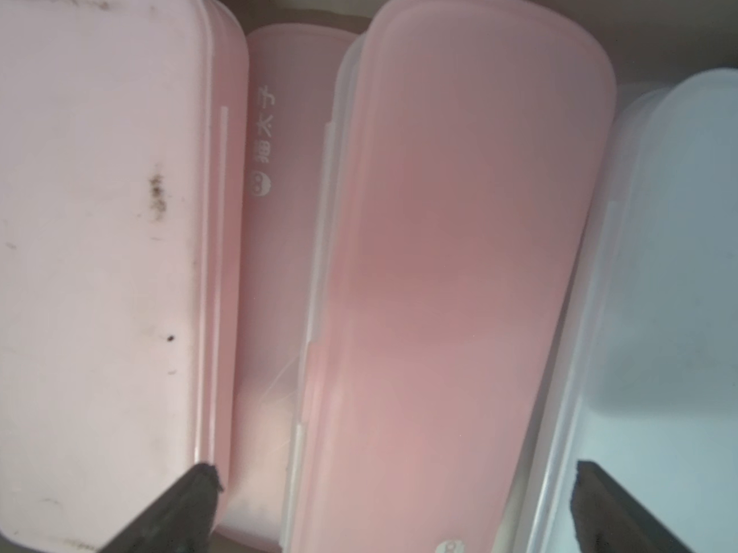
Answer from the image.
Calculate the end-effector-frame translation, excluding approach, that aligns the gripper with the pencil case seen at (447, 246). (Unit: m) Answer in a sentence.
Slide 0.014m right and 0.041m up.
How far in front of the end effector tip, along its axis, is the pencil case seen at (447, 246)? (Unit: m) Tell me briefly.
About 0.035m.
